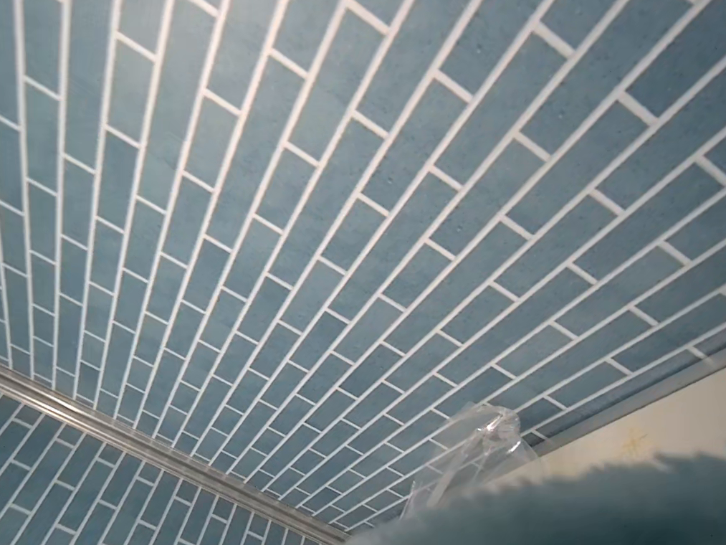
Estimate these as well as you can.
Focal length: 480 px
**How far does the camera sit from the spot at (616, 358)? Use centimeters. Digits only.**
53.6

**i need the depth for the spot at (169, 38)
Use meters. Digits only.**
0.423

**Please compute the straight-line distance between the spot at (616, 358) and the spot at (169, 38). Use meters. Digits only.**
0.528

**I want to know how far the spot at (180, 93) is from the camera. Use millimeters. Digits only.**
451

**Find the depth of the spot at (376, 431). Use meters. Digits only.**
0.727

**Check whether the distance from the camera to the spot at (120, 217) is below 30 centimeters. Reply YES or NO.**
NO.

